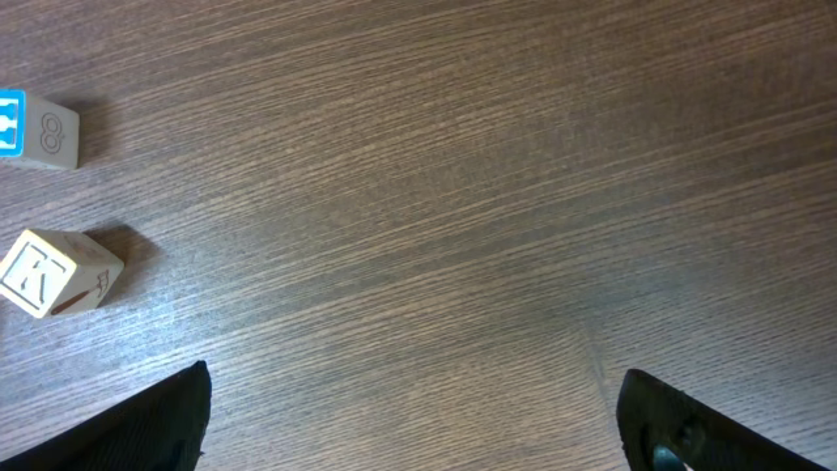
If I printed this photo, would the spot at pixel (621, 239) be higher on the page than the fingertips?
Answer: Yes.
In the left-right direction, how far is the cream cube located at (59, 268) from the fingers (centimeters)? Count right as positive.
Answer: -15.7
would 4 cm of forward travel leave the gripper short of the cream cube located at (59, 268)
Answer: Yes.
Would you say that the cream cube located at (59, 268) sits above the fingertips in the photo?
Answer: Yes.
